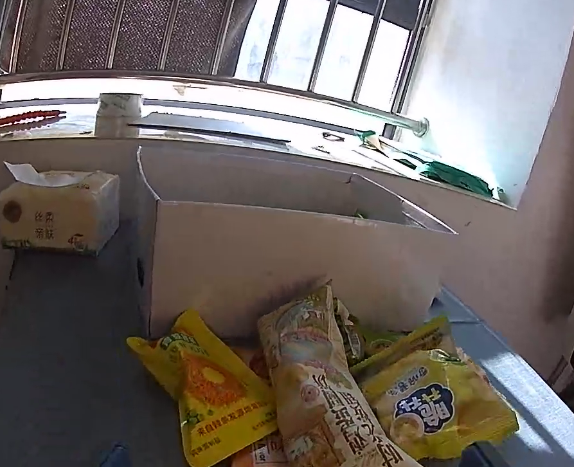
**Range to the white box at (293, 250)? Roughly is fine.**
32 cm.

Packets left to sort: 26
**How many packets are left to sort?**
26 packets

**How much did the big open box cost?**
I can't tell its price from the photo.

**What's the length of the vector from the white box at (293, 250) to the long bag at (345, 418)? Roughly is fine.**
15 cm.

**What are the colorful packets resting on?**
Table

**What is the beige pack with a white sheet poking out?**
A pack of tissues

